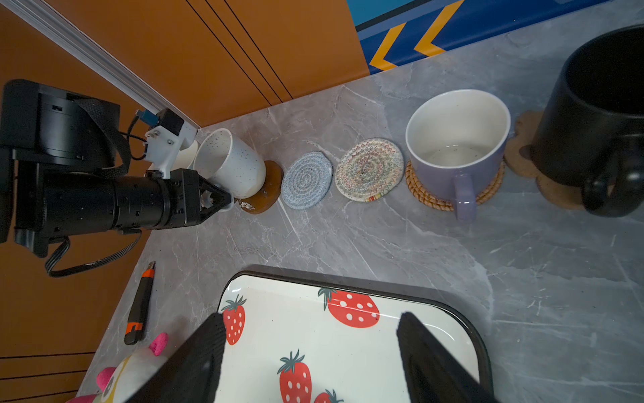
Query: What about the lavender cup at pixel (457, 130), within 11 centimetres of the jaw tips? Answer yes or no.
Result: No.
